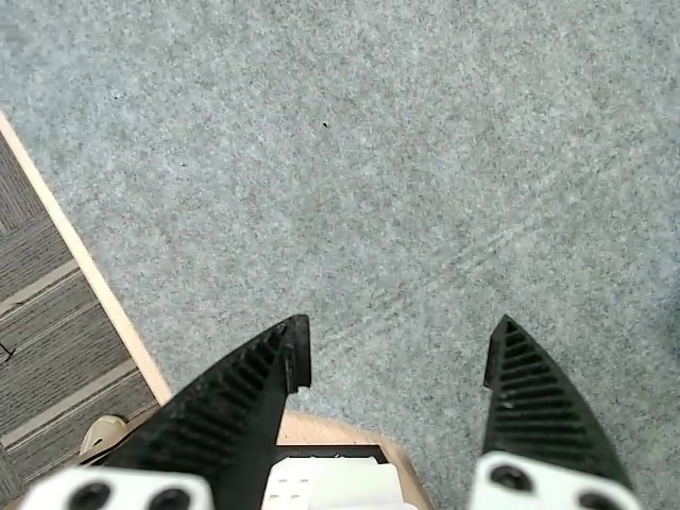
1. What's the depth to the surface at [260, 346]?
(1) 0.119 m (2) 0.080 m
(1) 0.119 m
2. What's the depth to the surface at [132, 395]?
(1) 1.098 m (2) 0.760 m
(1) 1.098 m
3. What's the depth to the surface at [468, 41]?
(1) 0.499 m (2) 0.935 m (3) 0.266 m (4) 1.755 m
(3) 0.266 m
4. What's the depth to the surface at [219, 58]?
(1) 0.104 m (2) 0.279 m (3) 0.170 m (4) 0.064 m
(2) 0.279 m
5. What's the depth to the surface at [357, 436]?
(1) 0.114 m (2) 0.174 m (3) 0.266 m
(3) 0.266 m
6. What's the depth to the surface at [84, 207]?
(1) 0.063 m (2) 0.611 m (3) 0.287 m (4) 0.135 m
(3) 0.287 m
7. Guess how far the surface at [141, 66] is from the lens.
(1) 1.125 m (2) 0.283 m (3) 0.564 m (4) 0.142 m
(2) 0.283 m
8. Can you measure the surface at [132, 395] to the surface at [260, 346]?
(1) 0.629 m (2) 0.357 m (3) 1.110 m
(3) 1.110 m
